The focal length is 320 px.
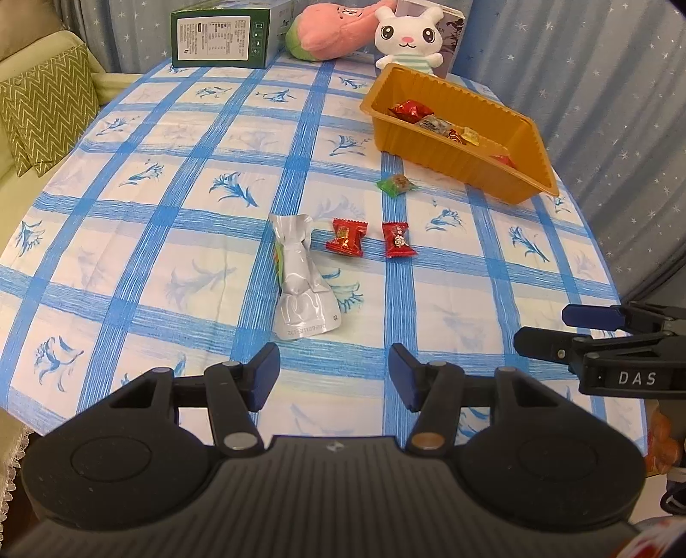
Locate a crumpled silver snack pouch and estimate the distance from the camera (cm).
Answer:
[299,283], 24.8 cm

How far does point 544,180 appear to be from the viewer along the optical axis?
1.152 feet

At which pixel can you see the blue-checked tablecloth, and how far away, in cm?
(171, 240), 27.4 cm

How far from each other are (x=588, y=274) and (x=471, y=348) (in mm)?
255

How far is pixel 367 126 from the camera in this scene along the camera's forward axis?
43.2 centimetres

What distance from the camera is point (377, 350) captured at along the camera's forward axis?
9.75 inches

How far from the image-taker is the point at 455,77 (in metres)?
0.681

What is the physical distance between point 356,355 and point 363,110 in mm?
266

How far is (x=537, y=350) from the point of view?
0.164m

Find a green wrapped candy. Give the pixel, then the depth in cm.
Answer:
(396, 184), 34.5 cm

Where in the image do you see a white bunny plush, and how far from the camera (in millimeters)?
(407,36), 438 millimeters

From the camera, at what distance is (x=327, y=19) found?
1.605ft

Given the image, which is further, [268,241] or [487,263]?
[487,263]

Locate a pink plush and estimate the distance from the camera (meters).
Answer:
(335, 31), 0.492 meters

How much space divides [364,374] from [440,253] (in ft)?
0.499

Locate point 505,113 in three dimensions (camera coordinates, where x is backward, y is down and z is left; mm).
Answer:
(-435, -266, -286)

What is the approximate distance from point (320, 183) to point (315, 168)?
2.7 cm

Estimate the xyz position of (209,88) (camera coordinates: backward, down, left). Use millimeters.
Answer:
(-445, -308, 210)

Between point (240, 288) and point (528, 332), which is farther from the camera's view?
point (240, 288)

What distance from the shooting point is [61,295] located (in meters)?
0.219

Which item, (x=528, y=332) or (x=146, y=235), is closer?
(x=528, y=332)

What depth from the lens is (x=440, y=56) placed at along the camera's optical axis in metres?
0.458

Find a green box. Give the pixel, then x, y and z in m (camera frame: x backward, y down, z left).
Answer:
(218, 38), at (-0.455, -0.437, 0.218)
